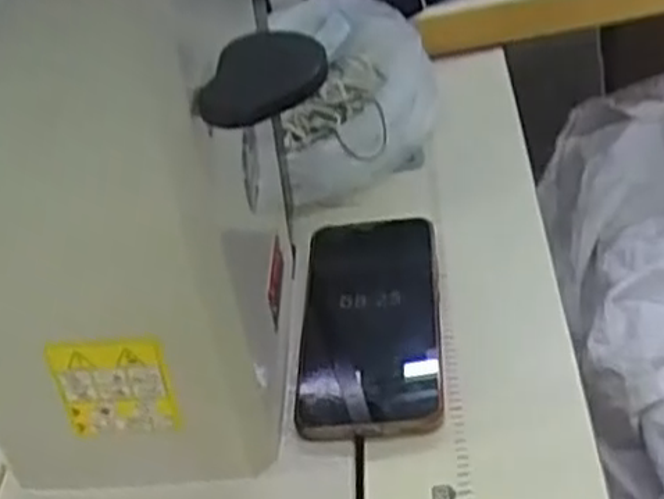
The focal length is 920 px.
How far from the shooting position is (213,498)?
1.472ft

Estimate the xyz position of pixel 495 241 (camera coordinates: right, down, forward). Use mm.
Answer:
(100, -5, 564)

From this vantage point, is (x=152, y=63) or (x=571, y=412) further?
(x=571, y=412)

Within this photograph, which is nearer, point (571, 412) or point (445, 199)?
point (571, 412)

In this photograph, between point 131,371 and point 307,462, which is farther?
point 307,462

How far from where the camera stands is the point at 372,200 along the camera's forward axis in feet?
1.902

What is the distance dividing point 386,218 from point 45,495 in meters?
0.252

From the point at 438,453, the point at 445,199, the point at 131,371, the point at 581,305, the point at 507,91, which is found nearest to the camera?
the point at 131,371

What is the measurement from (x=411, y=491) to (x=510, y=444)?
0.055 metres

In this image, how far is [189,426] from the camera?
0.427 meters

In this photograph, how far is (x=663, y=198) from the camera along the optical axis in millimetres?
771

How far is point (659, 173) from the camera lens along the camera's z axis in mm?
784

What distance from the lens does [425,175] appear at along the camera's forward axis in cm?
60.2

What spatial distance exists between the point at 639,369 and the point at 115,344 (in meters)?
0.388

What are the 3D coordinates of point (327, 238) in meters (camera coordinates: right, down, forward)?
(-0.003, -0.007, 0.565)

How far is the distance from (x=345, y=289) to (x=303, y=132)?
0.447ft

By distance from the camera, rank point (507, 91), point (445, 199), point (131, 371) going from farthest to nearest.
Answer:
point (507, 91)
point (445, 199)
point (131, 371)

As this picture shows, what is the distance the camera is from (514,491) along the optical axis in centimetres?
43.4

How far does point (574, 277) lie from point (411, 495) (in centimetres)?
35.2

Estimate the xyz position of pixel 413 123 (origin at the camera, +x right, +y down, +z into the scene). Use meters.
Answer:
(0.056, -0.088, 0.635)

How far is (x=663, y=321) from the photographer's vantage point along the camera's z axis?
2.223ft

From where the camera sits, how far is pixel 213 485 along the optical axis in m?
0.451

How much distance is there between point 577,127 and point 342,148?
1.178 feet
